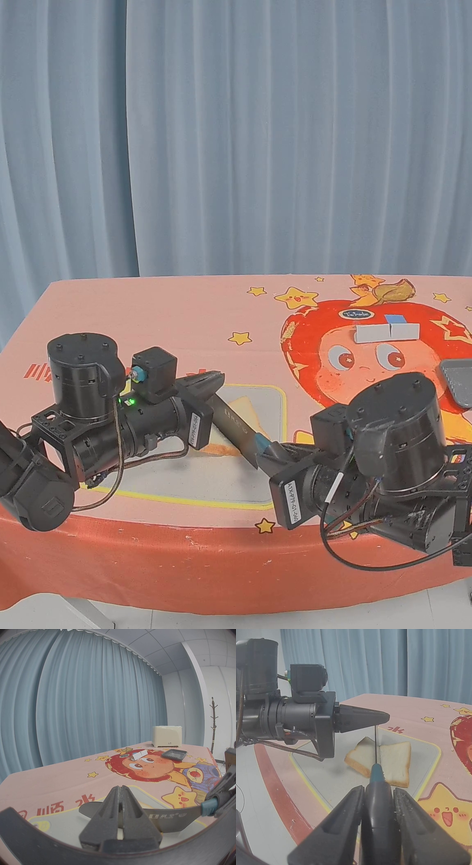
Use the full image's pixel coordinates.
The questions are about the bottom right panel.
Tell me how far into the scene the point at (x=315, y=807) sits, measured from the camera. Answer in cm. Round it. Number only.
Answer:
16
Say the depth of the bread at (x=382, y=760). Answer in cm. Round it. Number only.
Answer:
18
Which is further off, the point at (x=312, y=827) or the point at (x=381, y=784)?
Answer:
point at (x=312, y=827)
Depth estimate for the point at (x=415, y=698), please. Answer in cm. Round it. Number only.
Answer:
46
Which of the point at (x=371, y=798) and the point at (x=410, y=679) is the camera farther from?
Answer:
point at (x=410, y=679)
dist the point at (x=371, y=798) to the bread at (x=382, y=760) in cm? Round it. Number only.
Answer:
10
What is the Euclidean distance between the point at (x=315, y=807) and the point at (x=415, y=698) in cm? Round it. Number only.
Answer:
53
